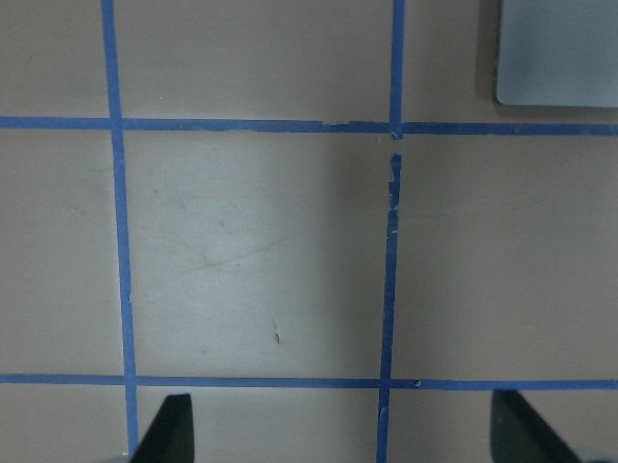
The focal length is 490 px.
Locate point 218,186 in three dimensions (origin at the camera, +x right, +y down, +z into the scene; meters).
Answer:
(-0.080, -0.039, 0.427)

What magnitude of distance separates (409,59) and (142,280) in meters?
0.30

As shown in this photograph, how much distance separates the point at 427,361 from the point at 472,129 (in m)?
0.22

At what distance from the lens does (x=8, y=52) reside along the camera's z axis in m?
0.40

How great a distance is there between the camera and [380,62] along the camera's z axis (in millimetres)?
408

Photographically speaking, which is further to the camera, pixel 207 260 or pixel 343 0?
pixel 207 260

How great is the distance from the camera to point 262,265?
1.451ft

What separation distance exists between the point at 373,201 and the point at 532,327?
19.4 centimetres

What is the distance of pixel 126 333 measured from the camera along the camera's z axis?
45.3 centimetres

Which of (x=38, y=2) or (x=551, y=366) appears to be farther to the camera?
(x=551, y=366)

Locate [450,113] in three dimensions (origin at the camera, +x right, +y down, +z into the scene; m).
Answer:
(0.121, -0.102, 0.418)

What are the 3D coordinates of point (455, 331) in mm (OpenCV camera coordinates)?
(137, 94, 460)

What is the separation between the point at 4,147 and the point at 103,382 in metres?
0.23

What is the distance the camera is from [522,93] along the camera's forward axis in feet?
1.35

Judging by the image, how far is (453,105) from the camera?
416 millimetres

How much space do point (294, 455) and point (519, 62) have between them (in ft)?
1.36

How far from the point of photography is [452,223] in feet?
1.44

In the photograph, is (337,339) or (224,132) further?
(337,339)

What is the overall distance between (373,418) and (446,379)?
0.08 metres

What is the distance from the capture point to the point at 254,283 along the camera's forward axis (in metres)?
0.45

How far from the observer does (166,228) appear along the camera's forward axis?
434mm
